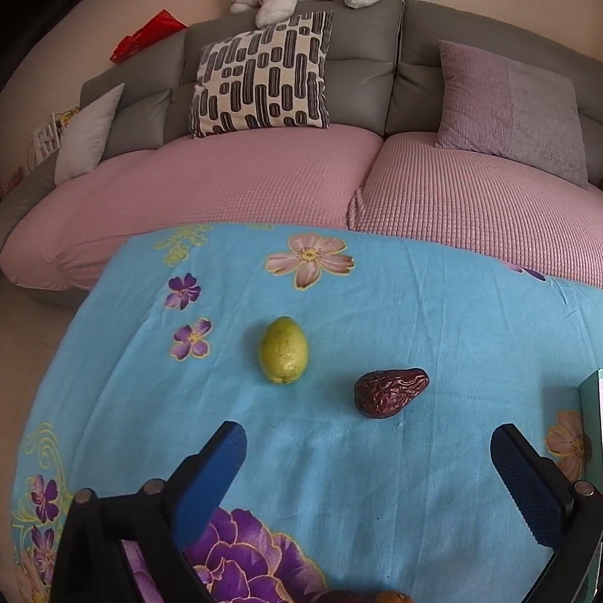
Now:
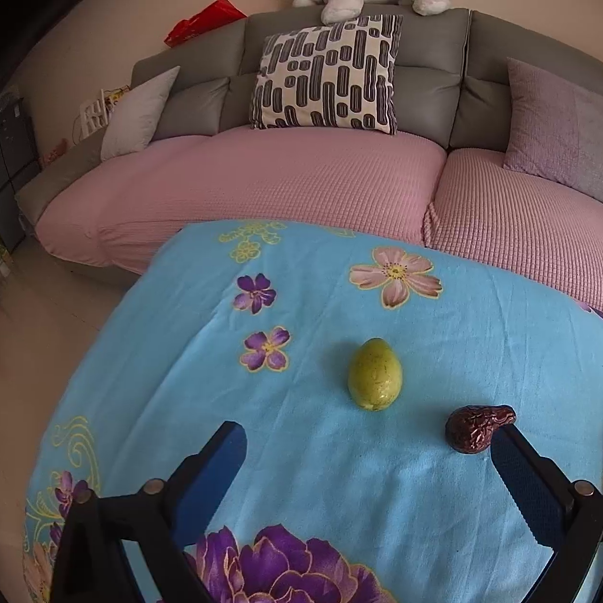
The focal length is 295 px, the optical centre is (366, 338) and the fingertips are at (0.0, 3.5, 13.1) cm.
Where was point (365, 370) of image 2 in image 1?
[269, 346]
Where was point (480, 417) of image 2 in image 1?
[383, 380]
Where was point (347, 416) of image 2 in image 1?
[262, 392]
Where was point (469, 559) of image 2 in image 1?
[393, 526]
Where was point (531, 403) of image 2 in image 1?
[450, 365]
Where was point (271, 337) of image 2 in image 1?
[196, 329]
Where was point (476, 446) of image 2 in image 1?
[382, 409]
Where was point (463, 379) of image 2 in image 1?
[373, 347]
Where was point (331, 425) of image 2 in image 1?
[247, 401]
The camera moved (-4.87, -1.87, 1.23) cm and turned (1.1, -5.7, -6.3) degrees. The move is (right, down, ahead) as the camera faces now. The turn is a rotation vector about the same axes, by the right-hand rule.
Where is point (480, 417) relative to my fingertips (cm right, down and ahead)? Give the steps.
Same point in image 1: (383, 380)
Lens distortion: too large to triangulate
Estimated depth ≈ 18.1 cm
Right of the camera ≈ 7.6 cm
Down from the camera ≈ 5.3 cm
Offset = (right, down, depth) - fingertips = (7.6, 5.3, 18.1) - (0.0, 3.5, 13.1) = (7.6, 1.8, 5.0) cm
Between the fingers? no
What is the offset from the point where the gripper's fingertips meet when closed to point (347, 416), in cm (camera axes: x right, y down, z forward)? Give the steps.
Same point in image 1: (262, 392)
Lens distortion: too large to triangulate
Estimated depth ≈ 20.3 cm
Right of the camera = (x - centre x) × depth / focal length = (347 - 366) × 20.3 / 295 = -1.3 cm
Down from the camera = (y - centre y) × depth / focal length = (416 - 338) × 20.3 / 295 = 5.4 cm
Offset = (right, down, depth) - fingertips = (-1.3, 5.4, 20.3) - (0.0, 3.5, 13.1) = (-1.3, 1.9, 7.2) cm
Between the fingers? no
